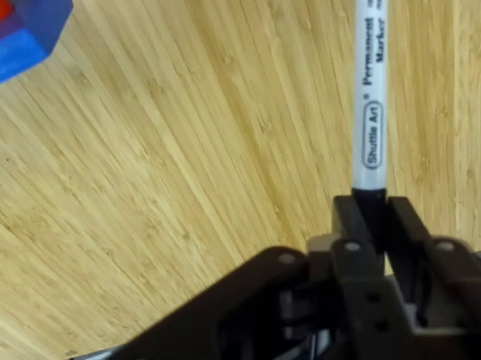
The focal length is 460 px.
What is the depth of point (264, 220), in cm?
41.5
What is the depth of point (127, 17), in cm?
27.6
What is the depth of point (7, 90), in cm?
29.6
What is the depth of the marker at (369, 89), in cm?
14.8
